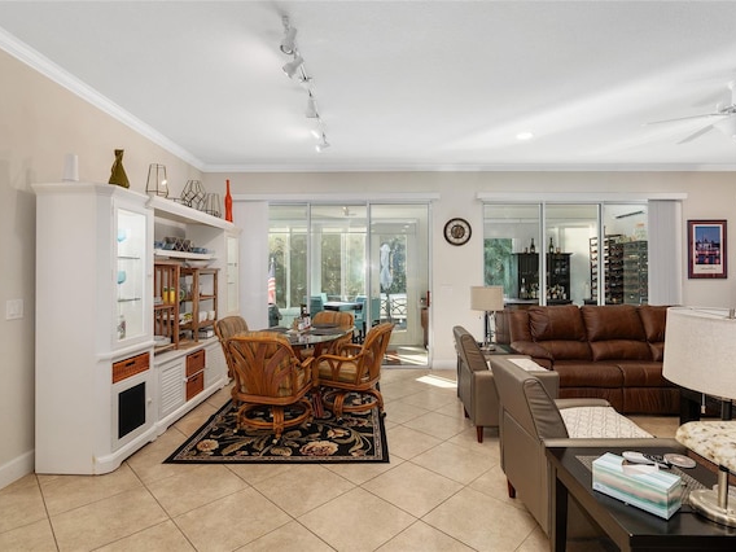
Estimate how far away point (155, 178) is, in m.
3.947
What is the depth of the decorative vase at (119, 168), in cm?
297.5
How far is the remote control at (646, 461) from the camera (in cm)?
156.2
